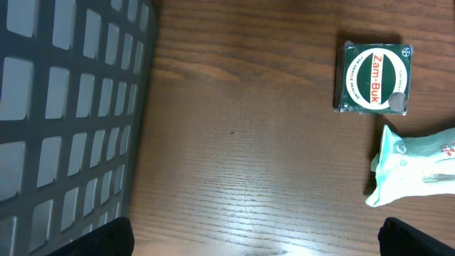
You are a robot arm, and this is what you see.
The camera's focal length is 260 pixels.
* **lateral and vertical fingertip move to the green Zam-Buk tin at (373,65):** 109mm to the right, 33mm up
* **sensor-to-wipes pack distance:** 224mm
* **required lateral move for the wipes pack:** right
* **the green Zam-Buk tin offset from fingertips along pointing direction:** 167mm
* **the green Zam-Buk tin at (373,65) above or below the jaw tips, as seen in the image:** above
